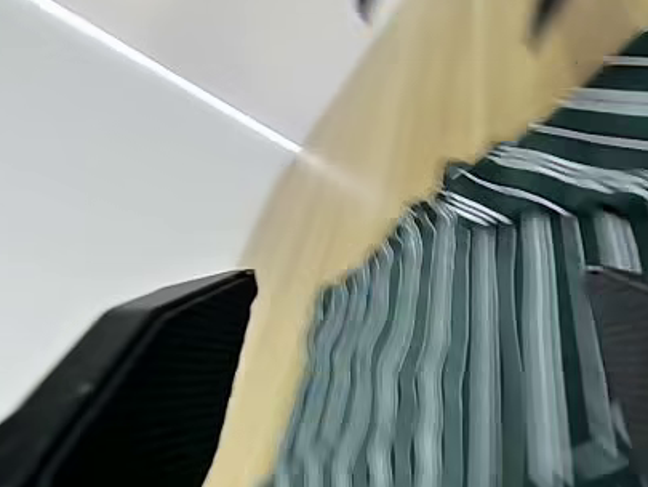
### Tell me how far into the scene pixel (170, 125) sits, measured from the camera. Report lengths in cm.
Roughly 97.4 centimetres from the viewpoint.

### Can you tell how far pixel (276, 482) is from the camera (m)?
Close to 0.349 metres.

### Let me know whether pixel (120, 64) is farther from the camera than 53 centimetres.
Yes

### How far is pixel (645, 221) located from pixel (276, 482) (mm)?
The distance is about 293 millimetres.

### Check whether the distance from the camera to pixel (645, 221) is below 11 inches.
Yes

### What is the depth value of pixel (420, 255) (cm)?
31.2 centimetres or so.

